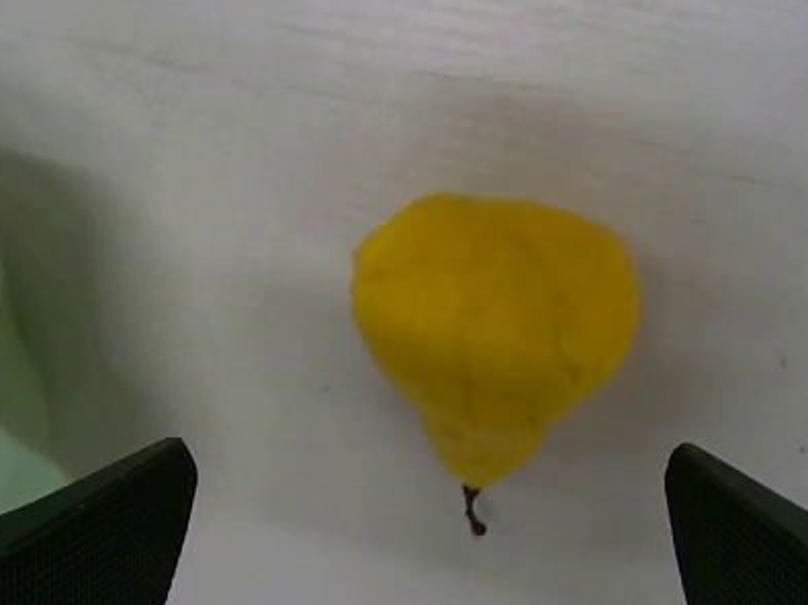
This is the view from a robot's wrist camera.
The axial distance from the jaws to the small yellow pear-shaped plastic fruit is 2.7 centimeters.
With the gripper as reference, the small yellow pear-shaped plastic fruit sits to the right.
